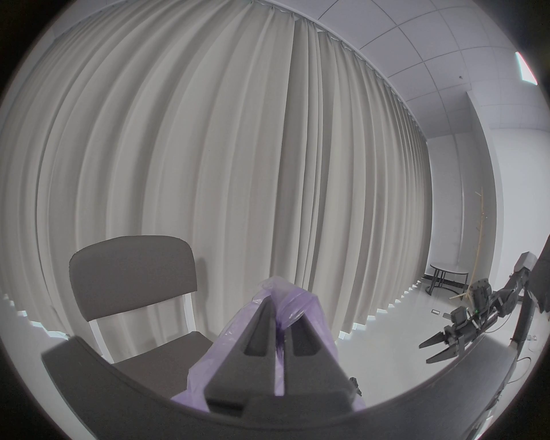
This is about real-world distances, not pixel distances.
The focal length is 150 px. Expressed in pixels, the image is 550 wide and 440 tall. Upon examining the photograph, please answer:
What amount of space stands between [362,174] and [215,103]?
92.7 centimetres

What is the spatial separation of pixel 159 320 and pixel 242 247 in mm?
488

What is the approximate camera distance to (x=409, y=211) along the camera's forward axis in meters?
1.324

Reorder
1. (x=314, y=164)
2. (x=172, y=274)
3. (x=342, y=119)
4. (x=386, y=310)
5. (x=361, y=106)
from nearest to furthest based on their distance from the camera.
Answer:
1. (x=172, y=274)
2. (x=314, y=164)
3. (x=342, y=119)
4. (x=361, y=106)
5. (x=386, y=310)

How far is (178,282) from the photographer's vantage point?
1.370ft

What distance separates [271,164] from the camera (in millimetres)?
616

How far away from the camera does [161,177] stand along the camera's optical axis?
44.5cm

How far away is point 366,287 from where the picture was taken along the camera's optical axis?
1053mm

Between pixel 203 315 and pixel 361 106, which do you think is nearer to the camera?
pixel 203 315

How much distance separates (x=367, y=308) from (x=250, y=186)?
1.364 meters

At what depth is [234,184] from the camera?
573 millimetres

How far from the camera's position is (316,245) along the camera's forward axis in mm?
810

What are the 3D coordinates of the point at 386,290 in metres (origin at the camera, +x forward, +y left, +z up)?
(1.232, -1.154, -0.717)

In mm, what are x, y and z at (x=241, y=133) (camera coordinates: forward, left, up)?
(561, 140, 365)

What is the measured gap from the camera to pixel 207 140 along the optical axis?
21.92 inches

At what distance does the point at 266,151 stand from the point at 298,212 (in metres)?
0.305

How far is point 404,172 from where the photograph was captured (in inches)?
48.22

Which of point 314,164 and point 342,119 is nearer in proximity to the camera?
point 314,164

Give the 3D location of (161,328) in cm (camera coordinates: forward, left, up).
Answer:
(45.3, 49.3, -46.6)

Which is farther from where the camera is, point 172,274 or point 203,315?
point 203,315

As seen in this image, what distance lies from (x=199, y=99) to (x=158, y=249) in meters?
0.621

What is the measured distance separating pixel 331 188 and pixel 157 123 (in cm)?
90.0

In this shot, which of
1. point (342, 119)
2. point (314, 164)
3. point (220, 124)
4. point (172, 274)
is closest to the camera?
point (172, 274)
